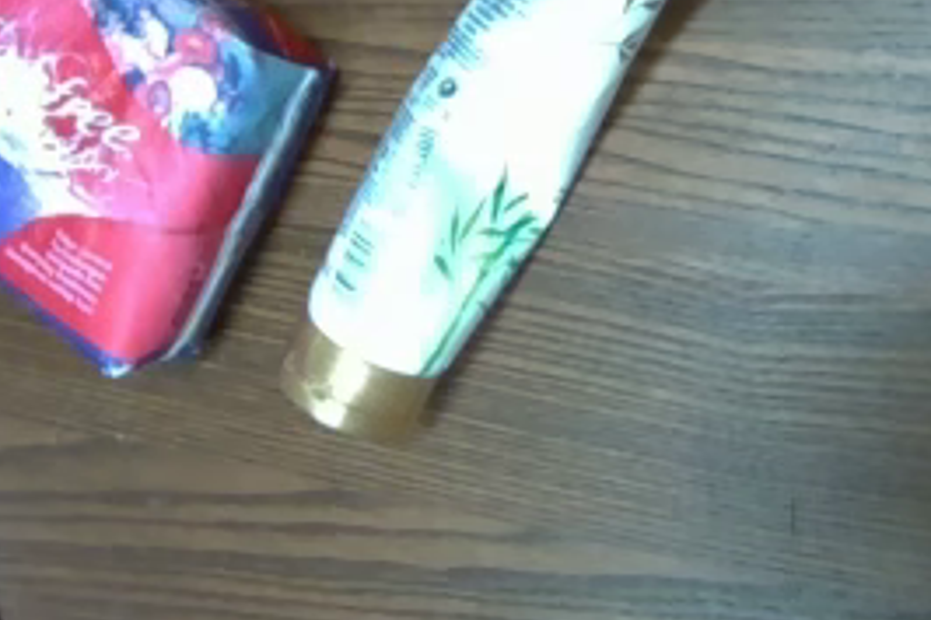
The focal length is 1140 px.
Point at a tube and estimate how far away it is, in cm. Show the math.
Position in the image: (509, 99)
Edge pixels: (423, 73), (579, 160)
Size in the image = sqrt((579 - 423)^2 + (160 - 73)^2) = 179 px
True size ≈ 5.4 cm
Distance from the camera = focal length * true size / size in the image = 1140 * 5.4 / 179 = 34.4 cm
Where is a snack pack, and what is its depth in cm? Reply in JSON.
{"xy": [96, 134], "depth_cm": 35.6}
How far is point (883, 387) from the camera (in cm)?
34.0
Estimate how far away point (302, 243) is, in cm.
40.4
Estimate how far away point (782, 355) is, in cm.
35.0
